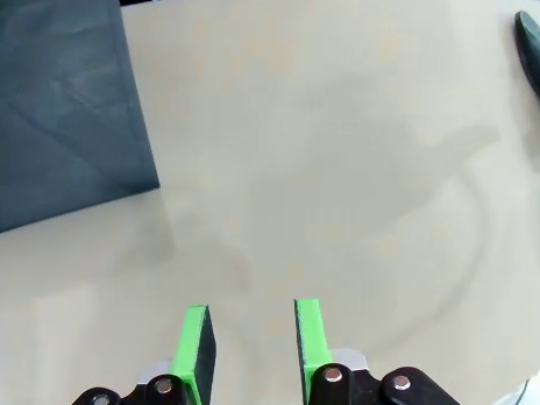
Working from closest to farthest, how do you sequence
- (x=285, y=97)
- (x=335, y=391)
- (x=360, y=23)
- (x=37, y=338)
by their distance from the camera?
(x=335, y=391), (x=37, y=338), (x=285, y=97), (x=360, y=23)

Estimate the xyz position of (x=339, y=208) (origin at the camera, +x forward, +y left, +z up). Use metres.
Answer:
(0.449, -0.074, -0.007)

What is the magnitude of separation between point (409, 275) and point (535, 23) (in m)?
0.47

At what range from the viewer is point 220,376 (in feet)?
1.31

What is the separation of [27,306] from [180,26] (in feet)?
1.07

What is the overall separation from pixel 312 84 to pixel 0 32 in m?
0.32

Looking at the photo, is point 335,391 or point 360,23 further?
point 360,23

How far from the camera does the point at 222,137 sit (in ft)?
1.38

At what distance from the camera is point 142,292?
0.38 meters

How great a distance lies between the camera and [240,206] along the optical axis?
419 mm

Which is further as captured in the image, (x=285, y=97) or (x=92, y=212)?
(x=285, y=97)

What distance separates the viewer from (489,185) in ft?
1.70

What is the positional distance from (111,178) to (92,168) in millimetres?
18

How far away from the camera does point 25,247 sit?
0.35 metres

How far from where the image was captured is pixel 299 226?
0.43 metres

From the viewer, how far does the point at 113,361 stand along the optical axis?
37.0 centimetres

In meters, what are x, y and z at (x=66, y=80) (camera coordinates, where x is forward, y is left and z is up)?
(0.300, 0.161, 0.098)
